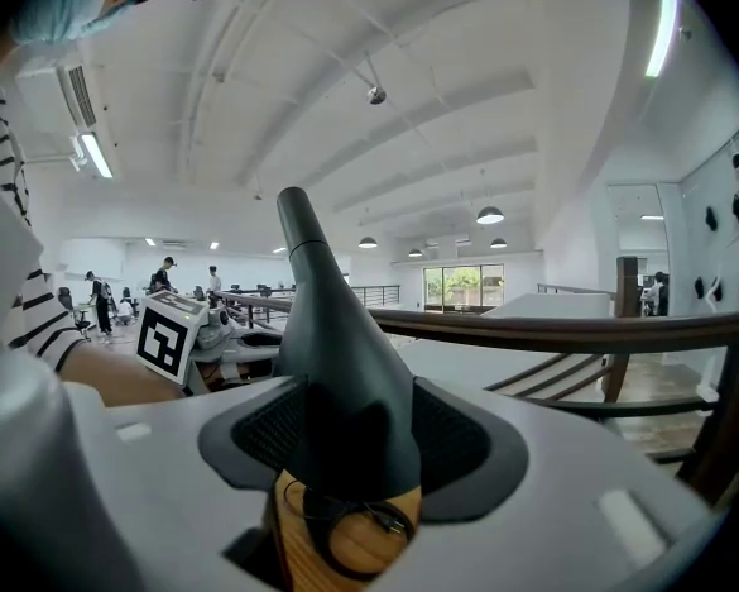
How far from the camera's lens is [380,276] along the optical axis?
7.640m

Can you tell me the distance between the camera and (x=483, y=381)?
5.871 ft

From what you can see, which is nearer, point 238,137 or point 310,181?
point 238,137

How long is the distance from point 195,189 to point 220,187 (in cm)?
74.6

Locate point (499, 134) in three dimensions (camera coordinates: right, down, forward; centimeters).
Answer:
(267.7, -316.0, 270.3)

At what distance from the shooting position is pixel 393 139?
3.203m

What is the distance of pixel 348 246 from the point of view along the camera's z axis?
675.7 cm

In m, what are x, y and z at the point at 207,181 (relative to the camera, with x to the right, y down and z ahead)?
(-4.227, -2.987, 3.532)

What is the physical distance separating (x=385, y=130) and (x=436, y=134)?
3.308 feet

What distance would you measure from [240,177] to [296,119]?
8.426 ft

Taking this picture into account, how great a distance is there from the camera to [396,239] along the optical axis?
7691 mm

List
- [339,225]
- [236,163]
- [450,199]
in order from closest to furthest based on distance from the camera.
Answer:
[236,163] → [450,199] → [339,225]

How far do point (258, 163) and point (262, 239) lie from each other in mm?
2415

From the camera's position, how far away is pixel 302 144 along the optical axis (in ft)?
10.341

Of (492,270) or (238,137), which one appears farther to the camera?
(492,270)

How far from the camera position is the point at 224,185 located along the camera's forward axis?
3.887 meters

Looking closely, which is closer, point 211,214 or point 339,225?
point 211,214

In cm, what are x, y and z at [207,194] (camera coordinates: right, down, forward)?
(-439.5, -275.5, 378.1)

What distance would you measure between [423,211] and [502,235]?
314.8cm

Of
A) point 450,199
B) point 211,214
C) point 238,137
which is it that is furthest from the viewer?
point 450,199

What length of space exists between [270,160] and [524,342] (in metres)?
5.138

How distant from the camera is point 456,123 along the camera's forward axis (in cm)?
261.7

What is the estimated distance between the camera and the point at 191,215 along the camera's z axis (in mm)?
3769
